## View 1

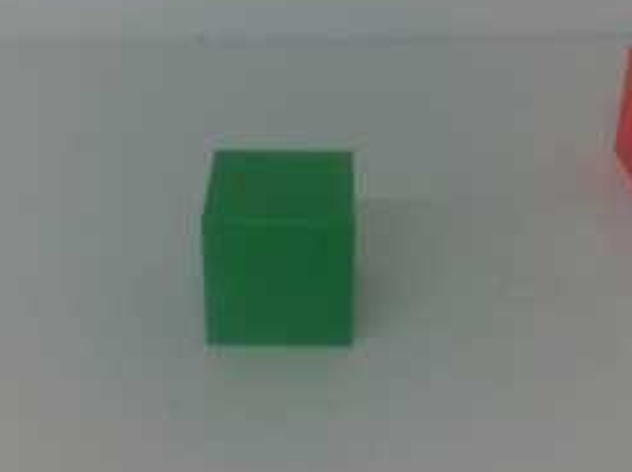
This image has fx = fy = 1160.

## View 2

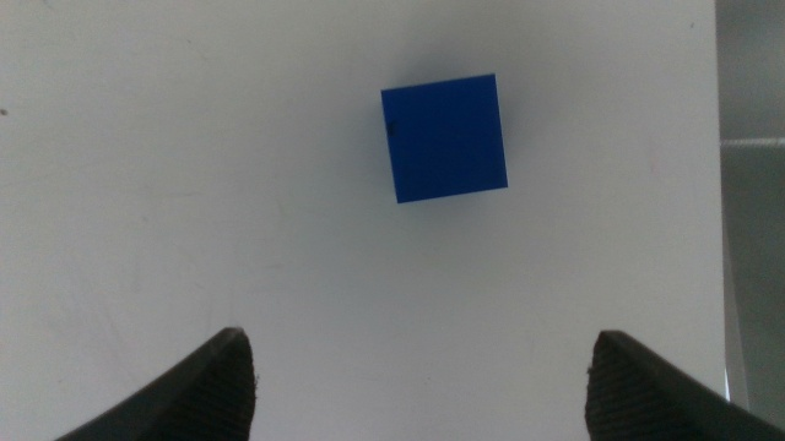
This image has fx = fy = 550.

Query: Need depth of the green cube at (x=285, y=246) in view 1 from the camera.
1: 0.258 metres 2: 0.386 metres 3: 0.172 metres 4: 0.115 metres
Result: 2
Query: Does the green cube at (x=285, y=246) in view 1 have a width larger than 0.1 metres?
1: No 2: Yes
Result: 1
